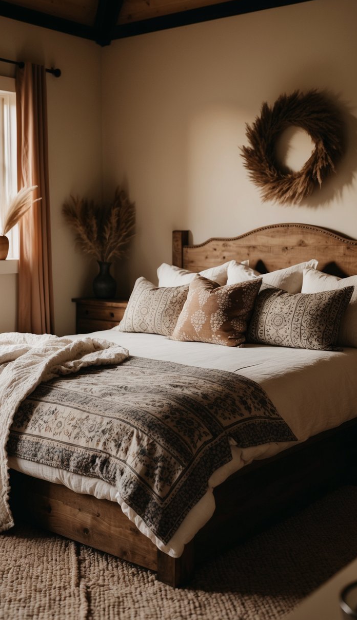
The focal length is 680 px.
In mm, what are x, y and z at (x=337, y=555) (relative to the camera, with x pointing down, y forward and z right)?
(948, 2627, 614)

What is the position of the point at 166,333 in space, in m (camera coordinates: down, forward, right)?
(0.14, 4.01, -0.07)

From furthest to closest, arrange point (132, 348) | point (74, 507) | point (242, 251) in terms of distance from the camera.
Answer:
point (242, 251) > point (132, 348) > point (74, 507)

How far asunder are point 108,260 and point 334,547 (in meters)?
3.02

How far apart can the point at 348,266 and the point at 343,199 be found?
410mm

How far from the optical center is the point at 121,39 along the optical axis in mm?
5076

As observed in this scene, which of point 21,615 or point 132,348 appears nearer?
point 21,615

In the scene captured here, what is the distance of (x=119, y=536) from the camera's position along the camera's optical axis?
2508mm

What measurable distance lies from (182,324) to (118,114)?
2.15m

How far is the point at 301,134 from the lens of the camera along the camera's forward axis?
4.19m

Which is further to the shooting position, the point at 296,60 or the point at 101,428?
the point at 296,60

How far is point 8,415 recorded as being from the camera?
2.72 meters

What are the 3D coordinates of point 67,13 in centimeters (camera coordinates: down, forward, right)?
(-211, 479, -79)

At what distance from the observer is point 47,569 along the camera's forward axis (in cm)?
249

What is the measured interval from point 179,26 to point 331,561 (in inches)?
146

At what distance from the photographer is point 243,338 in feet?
12.0

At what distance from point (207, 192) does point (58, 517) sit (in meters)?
2.69

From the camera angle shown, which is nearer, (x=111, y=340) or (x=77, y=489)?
(x=77, y=489)

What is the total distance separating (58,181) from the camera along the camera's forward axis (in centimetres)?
491

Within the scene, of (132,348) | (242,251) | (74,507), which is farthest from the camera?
(242,251)

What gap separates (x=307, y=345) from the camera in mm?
3470

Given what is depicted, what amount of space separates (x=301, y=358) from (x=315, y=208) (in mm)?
1306

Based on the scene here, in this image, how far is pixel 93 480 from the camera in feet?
8.06
